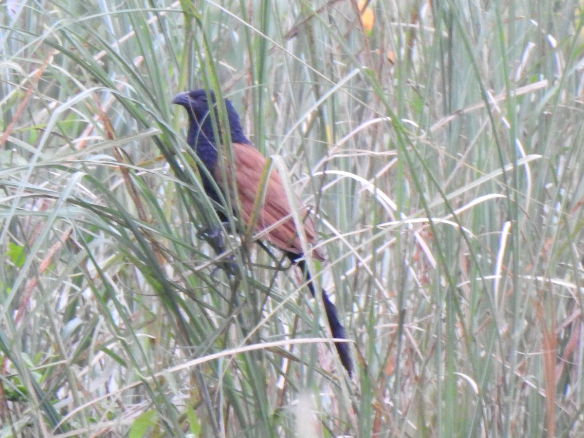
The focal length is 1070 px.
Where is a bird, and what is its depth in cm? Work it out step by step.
Location: (251, 189)
Edges: (186, 91), (352, 371)
Apparent size = sqrt((352 - 186)**2 + (371 - 91)**2) = 326 px
True size ~ 38.0 cm
Distance = focal length * true size / apparent size = 1070 * 38.0 / 326 = 124.7 cm
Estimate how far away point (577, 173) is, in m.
1.14
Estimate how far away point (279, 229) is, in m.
1.21
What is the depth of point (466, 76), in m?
1.14
